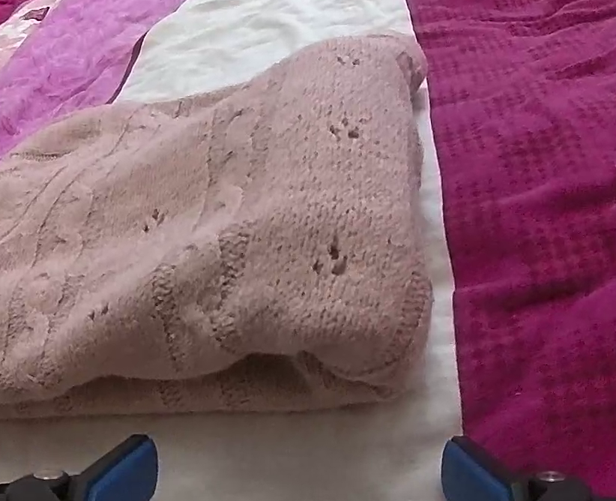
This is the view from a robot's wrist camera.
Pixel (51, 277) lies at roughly 199 millimeters from the camera.
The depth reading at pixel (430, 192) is 227 millimeters.
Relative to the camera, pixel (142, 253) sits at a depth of 188 millimeters.
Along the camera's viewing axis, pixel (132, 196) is 221 millimeters out.
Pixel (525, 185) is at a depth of 210 millimeters.
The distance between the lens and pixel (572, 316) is 170 millimeters.
